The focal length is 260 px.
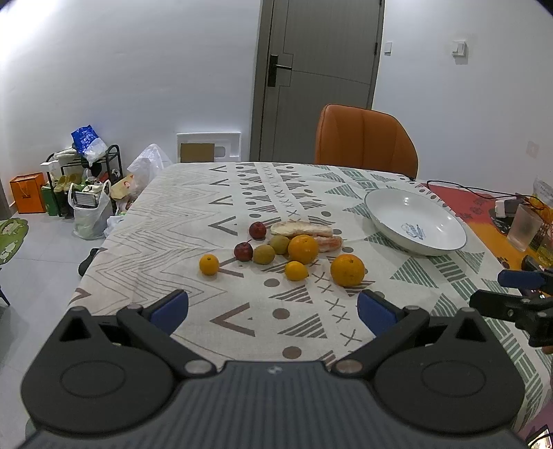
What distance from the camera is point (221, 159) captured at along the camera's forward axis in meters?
1.763

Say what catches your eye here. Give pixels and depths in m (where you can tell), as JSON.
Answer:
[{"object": "empty white plate", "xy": [415, 221], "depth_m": 0.453}, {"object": "orange chair", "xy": [365, 142], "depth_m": 0.919}, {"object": "shoe rack", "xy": [83, 180], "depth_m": 1.450}, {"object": "glass", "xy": [524, 228]}]

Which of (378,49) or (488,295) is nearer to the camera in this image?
(488,295)

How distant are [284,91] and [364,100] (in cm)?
61.3

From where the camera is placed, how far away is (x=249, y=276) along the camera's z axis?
12.08 inches

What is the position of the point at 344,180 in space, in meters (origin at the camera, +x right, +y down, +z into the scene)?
(0.163, -0.117, 0.579)

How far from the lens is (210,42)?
1312mm

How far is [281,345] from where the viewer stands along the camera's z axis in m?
0.228

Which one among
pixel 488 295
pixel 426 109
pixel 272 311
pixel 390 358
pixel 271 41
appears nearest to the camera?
pixel 390 358

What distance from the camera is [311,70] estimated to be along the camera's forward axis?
1.520 meters

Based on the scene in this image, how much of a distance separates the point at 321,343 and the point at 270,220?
0.217m

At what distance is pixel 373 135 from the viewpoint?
35.85 inches

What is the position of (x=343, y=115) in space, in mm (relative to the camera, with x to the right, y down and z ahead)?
(254, -423, 855)

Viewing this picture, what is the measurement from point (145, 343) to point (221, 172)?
0.537m

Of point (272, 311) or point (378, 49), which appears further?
point (378, 49)

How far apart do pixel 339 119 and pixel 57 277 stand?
1673mm

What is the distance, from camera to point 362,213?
1.494 feet

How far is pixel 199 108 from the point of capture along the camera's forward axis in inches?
61.62
